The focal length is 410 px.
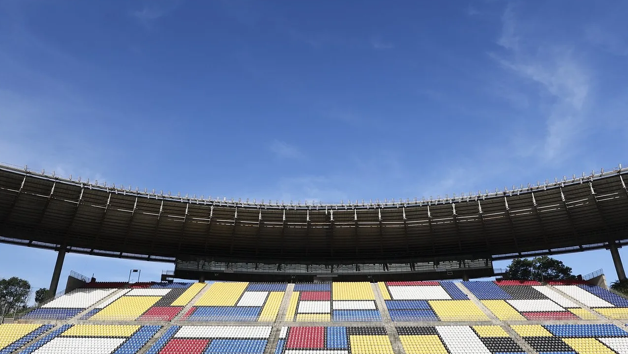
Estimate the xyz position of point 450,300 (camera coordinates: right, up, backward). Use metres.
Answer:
(13.78, -12.61, -41.42)

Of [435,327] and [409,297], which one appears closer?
[435,327]

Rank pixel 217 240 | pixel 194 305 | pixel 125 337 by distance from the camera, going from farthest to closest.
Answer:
pixel 217 240, pixel 194 305, pixel 125 337

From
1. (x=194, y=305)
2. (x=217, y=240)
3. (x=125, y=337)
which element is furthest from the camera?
(x=217, y=240)

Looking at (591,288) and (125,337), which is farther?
(591,288)

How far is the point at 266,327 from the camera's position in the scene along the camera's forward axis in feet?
117

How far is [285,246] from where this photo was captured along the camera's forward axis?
50.0 m

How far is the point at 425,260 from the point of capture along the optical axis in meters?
50.2

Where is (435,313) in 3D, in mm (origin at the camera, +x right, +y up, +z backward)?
(11284, -12856, -37994)

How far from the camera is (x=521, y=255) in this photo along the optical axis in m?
47.8

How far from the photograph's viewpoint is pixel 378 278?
51.2 meters

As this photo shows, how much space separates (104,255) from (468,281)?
43136 millimetres

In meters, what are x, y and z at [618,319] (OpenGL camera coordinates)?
(26.16, -12.34, -35.37)

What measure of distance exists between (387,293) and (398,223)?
783 cm

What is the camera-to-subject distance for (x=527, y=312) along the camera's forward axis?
37.7 metres

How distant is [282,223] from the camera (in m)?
46.1

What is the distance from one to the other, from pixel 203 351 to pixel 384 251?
25950 mm

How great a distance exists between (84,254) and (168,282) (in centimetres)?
1016

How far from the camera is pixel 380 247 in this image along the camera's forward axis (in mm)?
49750

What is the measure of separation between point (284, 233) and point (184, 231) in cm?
1166

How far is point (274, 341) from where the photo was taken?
3321 centimetres

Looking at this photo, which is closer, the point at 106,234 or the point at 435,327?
the point at 435,327

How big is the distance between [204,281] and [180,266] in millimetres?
3479
